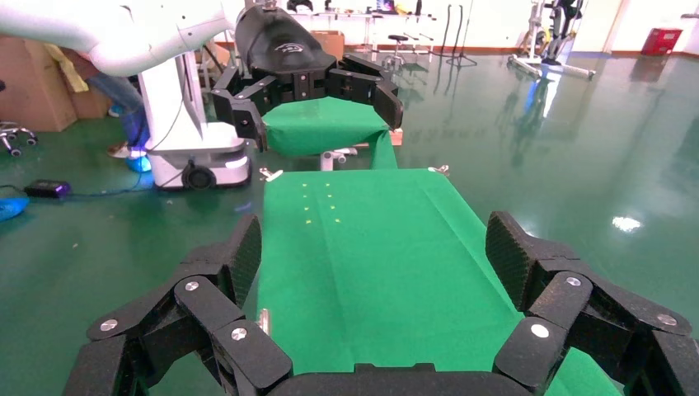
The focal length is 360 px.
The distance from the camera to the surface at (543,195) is 2.0 metres.
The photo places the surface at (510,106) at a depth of 3.2 metres.
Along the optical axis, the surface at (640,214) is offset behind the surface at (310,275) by 1.1 metres.
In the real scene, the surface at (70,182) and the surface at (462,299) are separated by 2.2 metres, point to point.
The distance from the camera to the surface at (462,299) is 0.7 metres.
